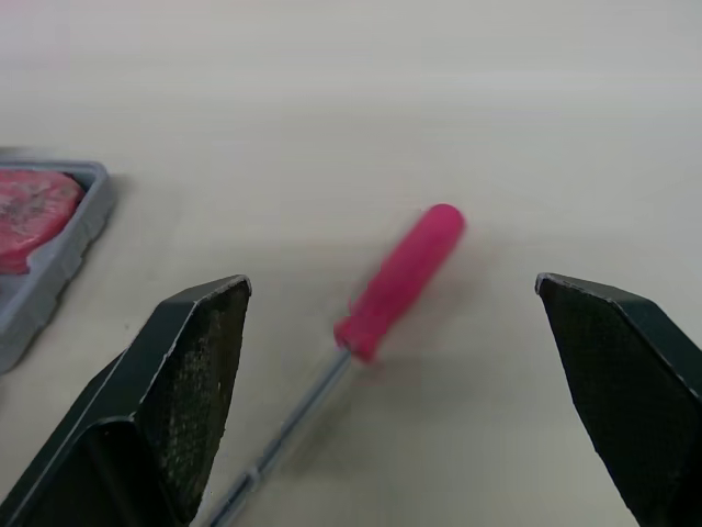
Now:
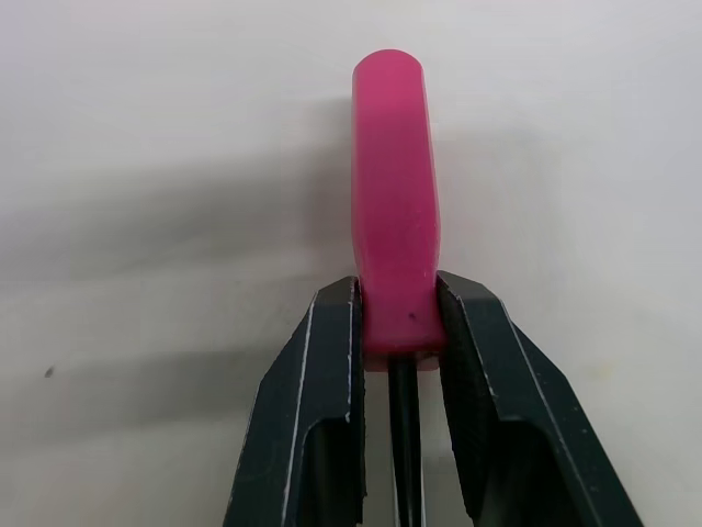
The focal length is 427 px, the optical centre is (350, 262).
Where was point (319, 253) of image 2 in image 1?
[357, 273]
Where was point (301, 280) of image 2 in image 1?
[344, 287]
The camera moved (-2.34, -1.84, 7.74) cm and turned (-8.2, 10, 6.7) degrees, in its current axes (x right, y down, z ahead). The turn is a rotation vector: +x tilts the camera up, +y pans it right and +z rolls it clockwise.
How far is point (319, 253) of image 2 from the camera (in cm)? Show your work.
Match in image 1: (357, 273)
Lens distortion: small
With the camera's turn undone = (357, 273) rotated by (8.2, -10, -6.7) degrees = (279, 215)
Shift in x = 279 − 319 = -40 px
Pixels from centre = 279 − 350 = -71 px
Depth = (focal length × move right − pixels from centre × move ahead) ÷ shift = (427 × (-2.34) − (-71) × 7.74) ÷ (-40) = (-999.18 − (-549.54)) ÷ (-40) = -449.64 ÷ (-40) = 11.2 cm
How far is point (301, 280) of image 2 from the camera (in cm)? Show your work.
Match in image 1: (344, 287)
Lens distortion: small
With the camera's turn undone = (344, 287) rotated by (8.2, -10, -6.7) degrees = (268, 231)
Shift in y = 231 − 280 = -49 px
Pixels from centre = 231 − 262 = -31 px
Depth = (focal length × move down − pixels from centre × move ahead) ÷ shift = (427 × (-1.84) − (-31) × 7.74) ÷ (-49) = (-785.68 − (-239.94)) ÷ (-49) = -545.74 ÷ (-49) = 11.1 cm
